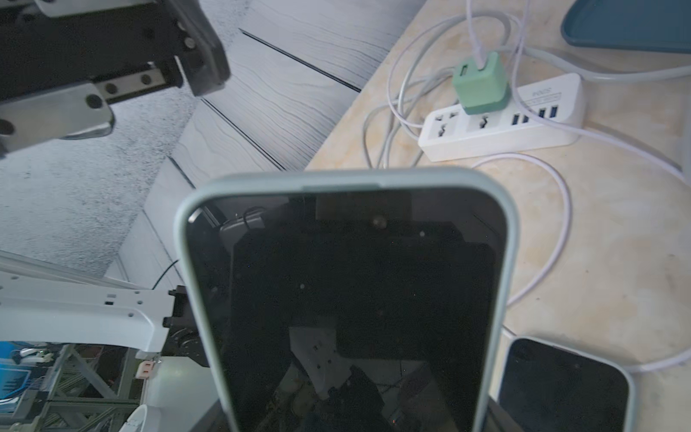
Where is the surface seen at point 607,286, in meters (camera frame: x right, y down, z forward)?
(0.187, 0.047, 0.196)

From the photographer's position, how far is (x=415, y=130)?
16.25 inches

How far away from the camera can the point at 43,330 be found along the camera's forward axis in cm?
31.8

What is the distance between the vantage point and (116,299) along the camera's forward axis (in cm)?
35.0

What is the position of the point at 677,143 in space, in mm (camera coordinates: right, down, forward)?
(238, -48, 199)

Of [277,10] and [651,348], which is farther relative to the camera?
[277,10]

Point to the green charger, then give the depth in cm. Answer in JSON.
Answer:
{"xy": [480, 83], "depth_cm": 27.2}

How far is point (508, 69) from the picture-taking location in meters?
0.331

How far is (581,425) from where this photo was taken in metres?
0.174

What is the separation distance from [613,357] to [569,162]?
147 mm

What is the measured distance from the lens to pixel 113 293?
352mm

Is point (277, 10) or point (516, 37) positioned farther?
point (277, 10)

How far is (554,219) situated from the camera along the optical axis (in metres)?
0.237

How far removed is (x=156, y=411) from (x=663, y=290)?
0.858 m

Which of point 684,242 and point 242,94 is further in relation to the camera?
point 242,94

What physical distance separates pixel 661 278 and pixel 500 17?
32.1 centimetres

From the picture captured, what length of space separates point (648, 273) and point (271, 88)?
623 mm

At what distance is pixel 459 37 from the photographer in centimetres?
42.2
